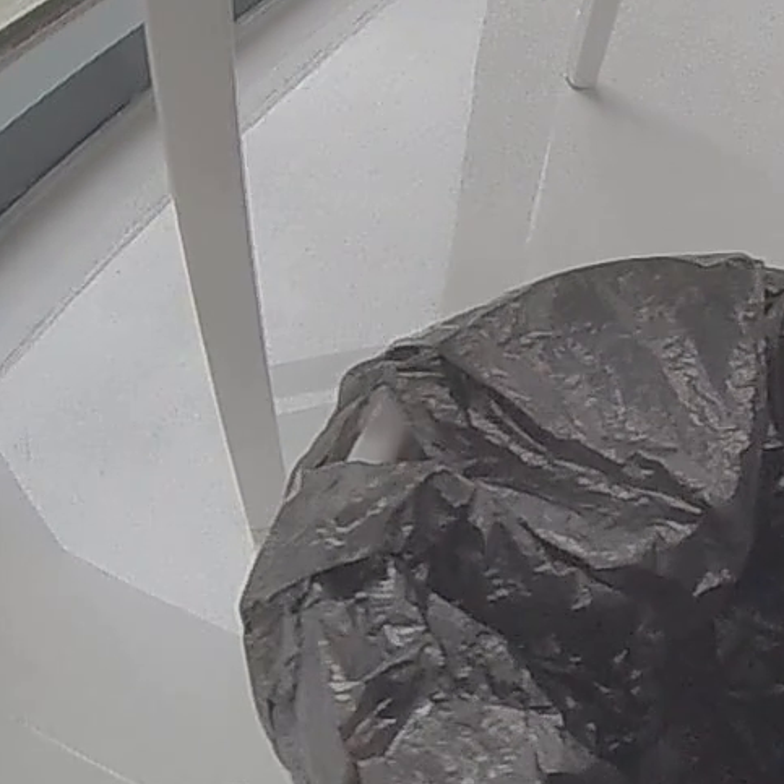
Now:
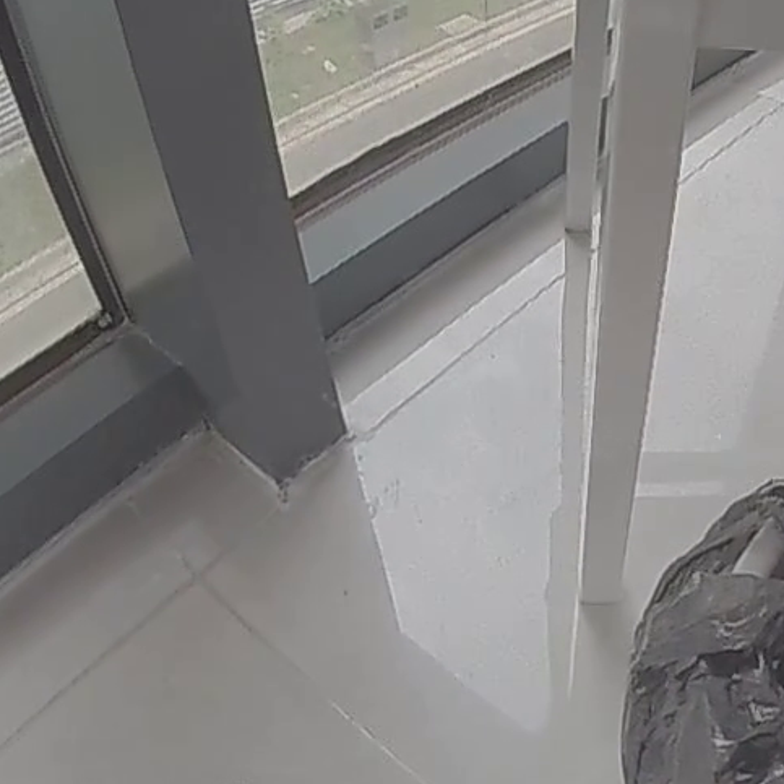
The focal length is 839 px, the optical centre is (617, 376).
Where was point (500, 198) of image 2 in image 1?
[113, 94]
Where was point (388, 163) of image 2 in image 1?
out of view
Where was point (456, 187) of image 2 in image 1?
[59, 87]
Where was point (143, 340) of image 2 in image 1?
out of view
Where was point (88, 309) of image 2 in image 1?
out of view
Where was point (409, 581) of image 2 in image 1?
[59, 546]
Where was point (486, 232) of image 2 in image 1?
[102, 136]
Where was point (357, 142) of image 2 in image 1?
out of view
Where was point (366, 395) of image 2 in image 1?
out of view
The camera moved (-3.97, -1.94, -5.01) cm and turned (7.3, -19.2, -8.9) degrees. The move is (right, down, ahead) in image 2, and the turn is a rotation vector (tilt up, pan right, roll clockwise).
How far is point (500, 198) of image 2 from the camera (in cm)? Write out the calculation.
Match in image 1: (113, 94)
Lens distortion: too large to triangulate
Depth by eye ≈ 73.2 cm
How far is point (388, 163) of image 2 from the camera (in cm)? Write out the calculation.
Match in image 1: out of view, so can't triangulate
Depth by eye ≈ 69.3 cm
